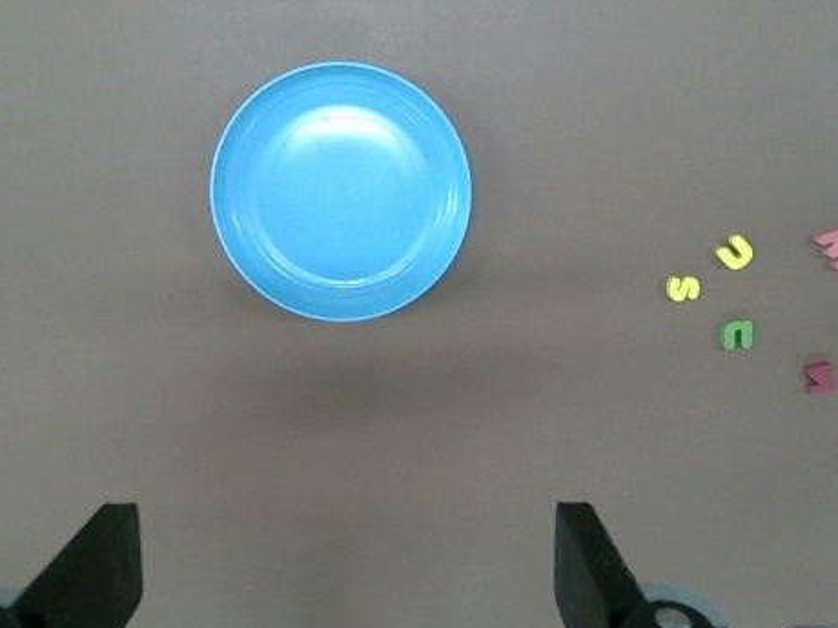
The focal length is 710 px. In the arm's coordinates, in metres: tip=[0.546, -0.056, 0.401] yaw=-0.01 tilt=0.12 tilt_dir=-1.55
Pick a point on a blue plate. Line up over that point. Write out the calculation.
Blue plate: at (341, 192)
Where the gripper would land: (379, 225)
Error right in the picture ≈ -0.029 m
Error up in the picture ≈ 0.028 m
Picture right, in the arm's axes = (cos(yaw), sin(yaw)) = (cos(-0.01), sin(-0.01)) = (1.000, -0.010)
Picture up, in the arm's axes = (-sin(yaw), cos(yaw)) = (0.010, 1.000)
Move = error right × picture right + error up × picture up = -0.029 × (1.000, -0.010) + 0.028 × (0.010, 1.000) = (-0.029, 0.028) m
Target = tip + move = (0.546, -0.056) + (-0.029, 0.028) = (0.517, -0.028) m
Distance to move = √((-0.029)² + 0.028²) = 0.040 m
Already lined up (within 0.02 m)? 0.040 ≥ 0.02, so no
